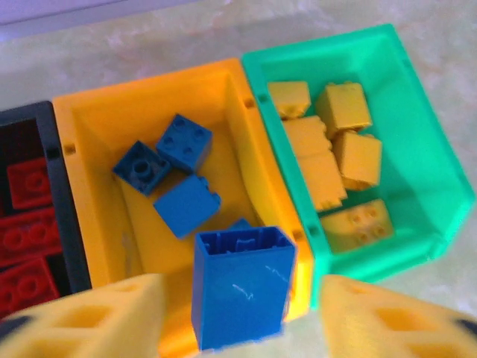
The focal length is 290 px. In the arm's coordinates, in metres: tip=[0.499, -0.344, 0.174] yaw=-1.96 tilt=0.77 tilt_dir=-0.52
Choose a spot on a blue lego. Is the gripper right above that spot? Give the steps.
Blue lego: at (242, 287)
Spot straight below the gripper: (241, 270)
Gap right in the picture ≈ 0.000 m
Gap up in the picture ≈ -0.005 m
Picture right, in the arm's axes = (cos(yaw), sin(yaw)) = (cos(-1.96), sin(-1.96)) = (-0.379, -0.925)
Picture up, in the arm's axes = (-sin(yaw), cos(yaw)) = (0.925, -0.379)
Move = gap right · picture right + gap up · picture up = 0.000 · (-0.379, -0.925) + (-0.005) · (0.925, -0.379) = (-0.005, 0.002) m
New position = tip + move = (0.499, -0.344) + (-0.005, 0.002) = (0.494, -0.342) m
Length of the move = √((-0.005)² + 0.002²) = 0.005 m
Lined up (within 0.02 m)? 0.005 < 0.02, so yes
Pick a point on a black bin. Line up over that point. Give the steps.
Black bin: at (54, 186)
Spot straight below the gripper: (241, 270)
Gap right in the picture ≈ -0.099 m
Gap up in the picture ≈ 0.041 m
Picture right, in the arm's axes = (cos(yaw), sin(yaw)) = (cos(-1.96), sin(-1.96)) = (-0.379, -0.925)
Picture up, in the arm's axes = (-sin(yaw), cos(yaw)) = (0.925, -0.379)
Move = gap right · picture right + gap up · picture up = -0.099 · (-0.379, -0.925) + 0.041 · (0.925, -0.379) = (0.075, 0.076) m
New position = tip + move = (0.499, -0.344) + (0.075, 0.076) = (0.574, -0.268) m
Length of the move = √(0.075² + 0.076²) = 0.107 m
Already lined up (within 0.02 m)? 0.107 ≥ 0.02, so no
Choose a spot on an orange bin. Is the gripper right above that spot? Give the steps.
Orange bin: at (149, 86)
Spot straight below the gripper: (241, 270)
Gap right in the picture ≈ -0.050 m
Gap up in the picture ≈ 0.107 m
Picture right, in the arm's axes = (cos(yaw), sin(yaw)) = (cos(-1.96), sin(-1.96)) = (-0.379, -0.925)
Picture up, in the arm's axes = (-sin(yaw), cos(yaw)) = (0.925, -0.379)
Move = gap right · picture right + gap up · picture up = -0.050 · (-0.379, -0.925) + 0.107 · (0.925, -0.379) = (0.118, 0.006) m
New position = tip + move = (0.499, -0.344) + (0.118, 0.006) = (0.617, -0.338) m
Length of the move = √(0.118² + 0.006²) = 0.118 m
Lined up (within 0.02 m)? 0.118 ≥ 0.02, so no
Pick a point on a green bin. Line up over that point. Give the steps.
Green bin: at (320, 45)
Spot straight below the gripper: (241, 270)
Gap right in the picture ≈ 0.064 m
Gap up in the picture ≈ 0.148 m
Picture right, in the arm's axes = (cos(yaw), sin(yaw)) = (cos(-1.96), sin(-1.96)) = (-0.379, -0.925)
Picture up, in the arm's axes = (-sin(yaw), cos(yaw)) = (0.925, -0.379)
Move = gap right · picture right + gap up · picture up = 0.064 · (-0.379, -0.925) + 0.148 · (0.925, -0.379) = (0.113, -0.115) m
New position = tip + move = (0.499, -0.344) + (0.113, -0.115) = (0.612, -0.459) m
Length of the move = √(0.113² + (-0.115)²) = 0.161 m
Already lined up (within 0.02 m)? 0.161 ≥ 0.02, so no
